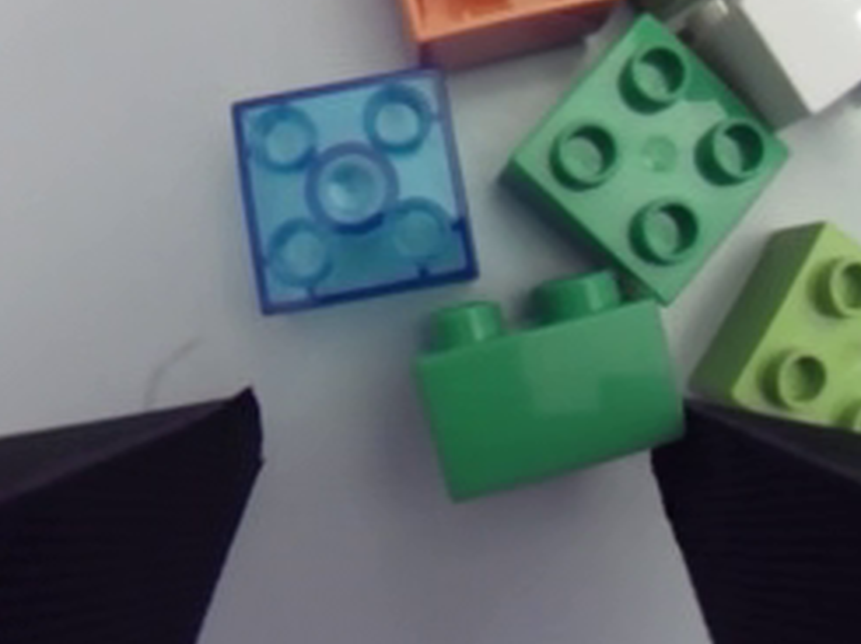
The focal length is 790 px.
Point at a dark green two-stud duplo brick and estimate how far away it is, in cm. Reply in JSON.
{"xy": [551, 379], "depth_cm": 9.8}
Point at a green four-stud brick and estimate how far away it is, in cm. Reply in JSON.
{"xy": [645, 155], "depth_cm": 11.2}
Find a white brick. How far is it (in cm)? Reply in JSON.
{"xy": [838, 15], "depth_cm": 10.3}
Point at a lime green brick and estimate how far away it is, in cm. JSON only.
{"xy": [838, 323], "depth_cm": 11.2}
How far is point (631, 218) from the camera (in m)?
0.11
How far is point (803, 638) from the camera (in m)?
0.06
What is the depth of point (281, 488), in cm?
12.4
